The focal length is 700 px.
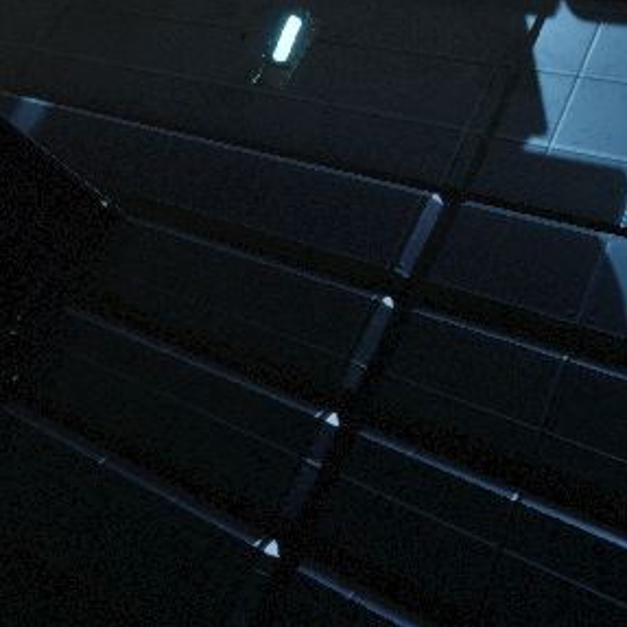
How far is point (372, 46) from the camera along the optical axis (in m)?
6.63

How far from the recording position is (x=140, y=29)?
26.9ft

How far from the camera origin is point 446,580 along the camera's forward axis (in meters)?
4.33

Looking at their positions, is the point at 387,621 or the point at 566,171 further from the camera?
the point at 566,171

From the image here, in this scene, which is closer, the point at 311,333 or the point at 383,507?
the point at 383,507

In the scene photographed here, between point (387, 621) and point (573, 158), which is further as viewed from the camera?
point (573, 158)

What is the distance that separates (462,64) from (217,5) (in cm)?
323

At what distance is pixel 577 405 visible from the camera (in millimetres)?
4353

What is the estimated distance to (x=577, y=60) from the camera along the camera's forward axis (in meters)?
5.60

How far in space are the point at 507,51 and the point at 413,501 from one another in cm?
397

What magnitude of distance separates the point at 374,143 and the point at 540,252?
201 cm

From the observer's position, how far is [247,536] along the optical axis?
5.02 metres

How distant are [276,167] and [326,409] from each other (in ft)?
7.47

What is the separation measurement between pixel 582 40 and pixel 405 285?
8.91ft

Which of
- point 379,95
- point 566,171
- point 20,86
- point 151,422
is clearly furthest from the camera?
point 20,86

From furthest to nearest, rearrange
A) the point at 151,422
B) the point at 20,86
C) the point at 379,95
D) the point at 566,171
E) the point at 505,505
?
the point at 20,86
the point at 379,95
the point at 151,422
the point at 566,171
the point at 505,505

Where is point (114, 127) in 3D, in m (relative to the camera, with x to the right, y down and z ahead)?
(-1.96, -1.91, 7.30)

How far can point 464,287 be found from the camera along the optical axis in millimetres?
5003

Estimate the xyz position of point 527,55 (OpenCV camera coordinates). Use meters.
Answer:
(1.98, -2.39, 6.04)

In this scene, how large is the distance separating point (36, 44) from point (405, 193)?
228 inches

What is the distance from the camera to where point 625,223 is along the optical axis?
487cm

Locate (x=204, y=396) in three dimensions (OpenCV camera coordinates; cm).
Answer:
(-78, 60, 557)

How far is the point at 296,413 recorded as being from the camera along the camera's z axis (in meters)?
5.19
